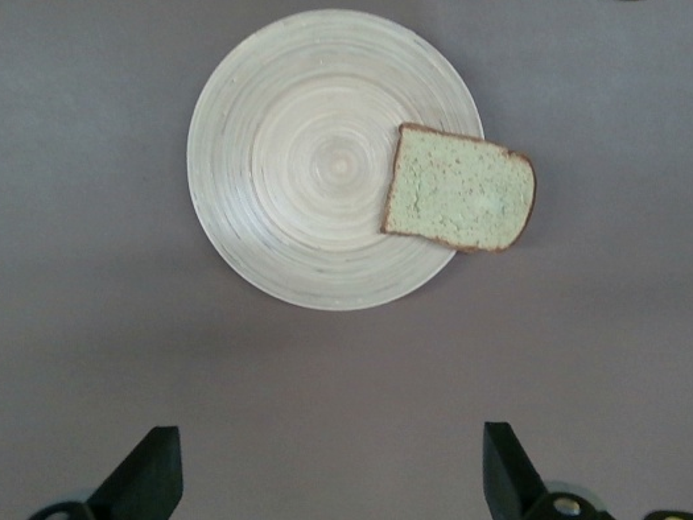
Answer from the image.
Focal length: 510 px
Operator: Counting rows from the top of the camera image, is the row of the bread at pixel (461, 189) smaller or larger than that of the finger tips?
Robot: smaller
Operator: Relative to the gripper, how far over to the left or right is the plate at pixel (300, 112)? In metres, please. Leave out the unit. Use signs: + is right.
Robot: -0.06
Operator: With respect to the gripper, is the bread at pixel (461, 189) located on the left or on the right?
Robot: right
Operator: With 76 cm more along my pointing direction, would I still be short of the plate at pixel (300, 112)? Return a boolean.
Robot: false
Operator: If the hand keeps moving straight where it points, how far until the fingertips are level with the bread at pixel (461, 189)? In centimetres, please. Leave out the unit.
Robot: 35
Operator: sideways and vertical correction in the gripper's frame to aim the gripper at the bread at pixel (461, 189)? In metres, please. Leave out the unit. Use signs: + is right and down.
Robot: 0.10, -0.08
